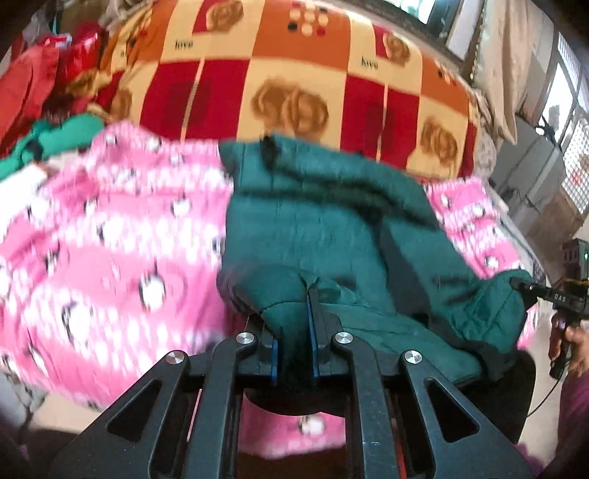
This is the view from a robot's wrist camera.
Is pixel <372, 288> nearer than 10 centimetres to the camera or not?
no

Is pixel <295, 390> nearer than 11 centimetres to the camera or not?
yes

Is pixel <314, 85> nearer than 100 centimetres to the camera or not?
yes

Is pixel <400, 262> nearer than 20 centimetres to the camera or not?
no

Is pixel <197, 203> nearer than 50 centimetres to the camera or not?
yes

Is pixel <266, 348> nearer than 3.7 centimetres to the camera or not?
no

